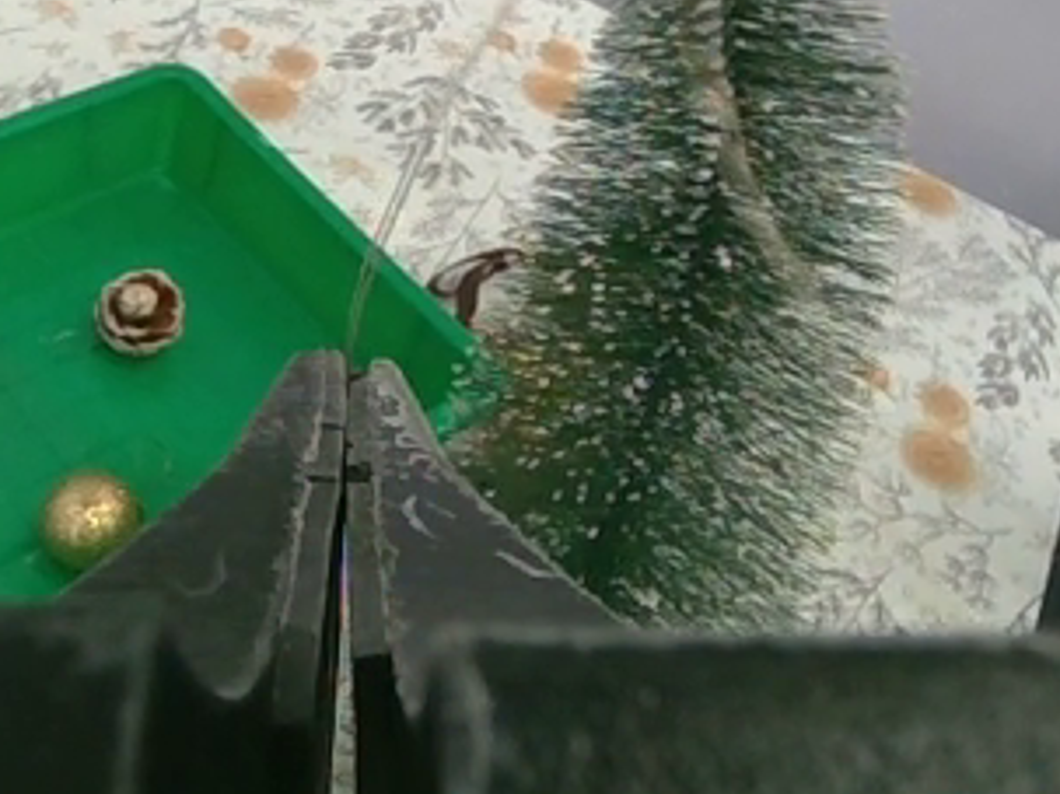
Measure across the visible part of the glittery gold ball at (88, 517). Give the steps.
Physical span: about 3.8 cm
Edges: (51, 555), (123, 483)
Span in the image = sqrt((123 - 51)^2 + (555 - 483)^2) = 102 px
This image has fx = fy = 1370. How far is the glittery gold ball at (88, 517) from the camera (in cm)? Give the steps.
Depth = focal length * physical span / span in the image = 1370 * 3.8 / 102 = 51.0 cm
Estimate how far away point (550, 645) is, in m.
0.034
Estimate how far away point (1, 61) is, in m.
0.760
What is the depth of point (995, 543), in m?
0.651
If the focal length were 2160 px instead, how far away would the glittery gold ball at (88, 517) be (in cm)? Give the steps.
Depth = focal length * physical span / span in the image = 2160 * 3.8 / 102 = 80.5 cm
